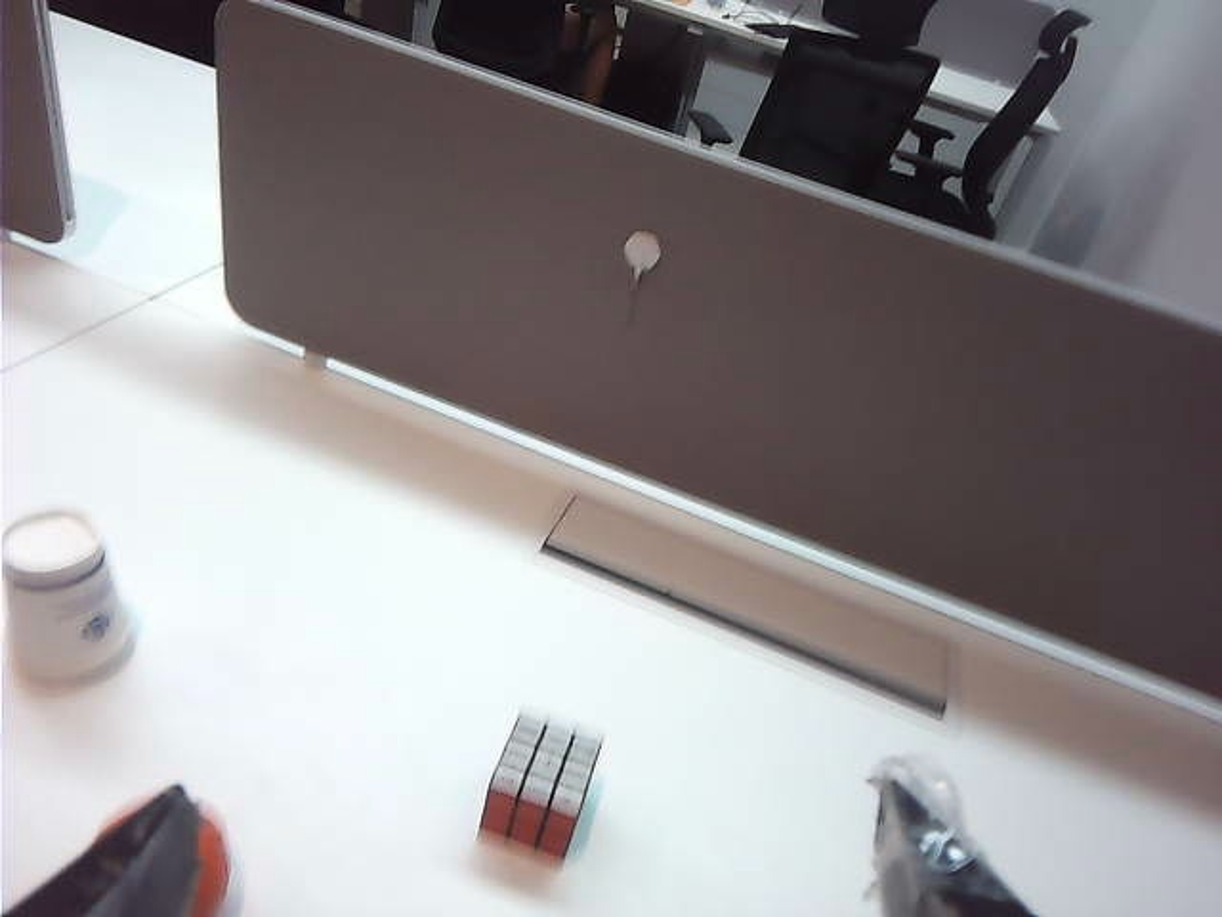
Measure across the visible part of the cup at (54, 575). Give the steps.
Actual size ≈ 10.8 cm
Edges: (39, 515), (79, 676)
Size in pixels = √((79 - 39)² + (676 - 515)²) = 166 px
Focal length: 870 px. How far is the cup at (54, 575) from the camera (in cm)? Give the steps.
Depth = focal length × actual size / size in pixels = 870 × 10.8 / 166 = 56.6 cm
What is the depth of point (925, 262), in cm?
66.8
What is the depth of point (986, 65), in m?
3.19
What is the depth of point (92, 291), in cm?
93.1
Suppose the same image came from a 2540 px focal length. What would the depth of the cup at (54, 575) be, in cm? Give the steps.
Depth = focal length × actual size / size in pixels = 2540 × 10.8 / 166 = 165.3 cm
